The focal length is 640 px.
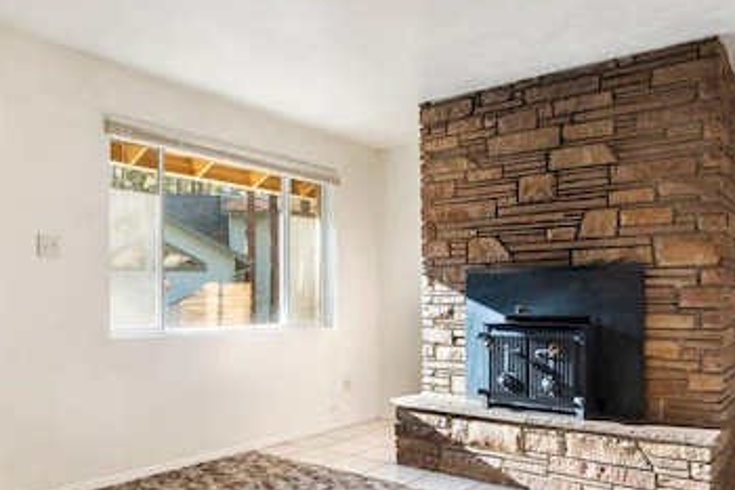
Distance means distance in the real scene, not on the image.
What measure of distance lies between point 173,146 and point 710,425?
3401 millimetres

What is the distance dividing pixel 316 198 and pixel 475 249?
1.62 m

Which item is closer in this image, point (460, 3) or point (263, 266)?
point (460, 3)

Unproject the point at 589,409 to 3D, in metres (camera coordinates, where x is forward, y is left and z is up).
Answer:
(3.36, -1.18, -0.88)

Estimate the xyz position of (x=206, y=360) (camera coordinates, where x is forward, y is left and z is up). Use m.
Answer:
(4.12, 1.04, -0.76)

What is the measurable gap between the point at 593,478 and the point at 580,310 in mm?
905

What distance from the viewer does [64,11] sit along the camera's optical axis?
3032 mm

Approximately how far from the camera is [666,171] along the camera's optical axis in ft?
11.1

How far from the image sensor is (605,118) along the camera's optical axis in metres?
3.61

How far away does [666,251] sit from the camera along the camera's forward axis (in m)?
3.36

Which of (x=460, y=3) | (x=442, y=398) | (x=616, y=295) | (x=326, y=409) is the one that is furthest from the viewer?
(x=326, y=409)

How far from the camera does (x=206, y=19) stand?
3105 mm

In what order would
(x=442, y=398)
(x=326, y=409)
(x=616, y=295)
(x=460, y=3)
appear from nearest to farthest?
(x=460, y=3) → (x=616, y=295) → (x=442, y=398) → (x=326, y=409)

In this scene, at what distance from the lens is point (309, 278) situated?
5.11m

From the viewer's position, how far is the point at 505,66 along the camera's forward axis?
12.3 feet

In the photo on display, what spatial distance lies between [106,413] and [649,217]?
3156 millimetres

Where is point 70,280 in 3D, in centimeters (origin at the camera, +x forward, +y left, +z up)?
(344, 160, -20)

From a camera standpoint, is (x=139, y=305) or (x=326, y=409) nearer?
(x=139, y=305)

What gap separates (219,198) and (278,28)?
1.54m

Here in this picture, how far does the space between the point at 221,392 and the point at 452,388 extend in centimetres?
153

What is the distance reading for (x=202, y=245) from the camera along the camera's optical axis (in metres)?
4.27

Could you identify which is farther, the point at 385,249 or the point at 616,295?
the point at 385,249

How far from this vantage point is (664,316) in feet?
11.0
